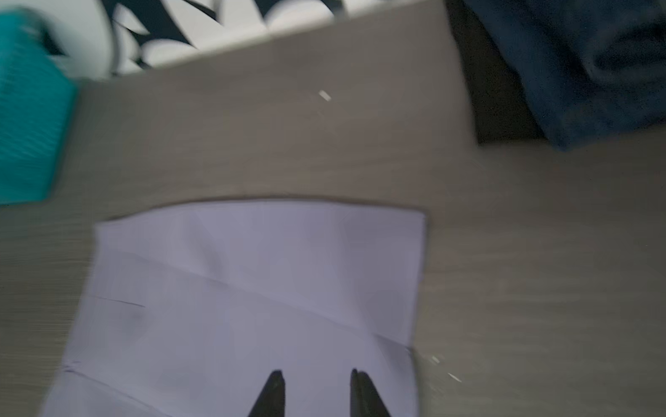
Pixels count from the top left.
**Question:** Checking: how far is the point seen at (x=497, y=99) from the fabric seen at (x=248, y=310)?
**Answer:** 30.2 centimetres

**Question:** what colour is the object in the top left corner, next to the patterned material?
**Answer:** it's teal.

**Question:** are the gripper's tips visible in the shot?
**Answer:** yes, at the bottom edge

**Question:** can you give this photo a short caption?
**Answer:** creased cloth laid out near a gripper

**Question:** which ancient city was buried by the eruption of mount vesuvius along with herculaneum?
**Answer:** pompeii was buried in the eruption of 79 ad.

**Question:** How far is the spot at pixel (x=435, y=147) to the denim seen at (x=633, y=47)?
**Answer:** 13.9 centimetres

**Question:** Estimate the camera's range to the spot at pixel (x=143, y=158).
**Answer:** 39.4 centimetres

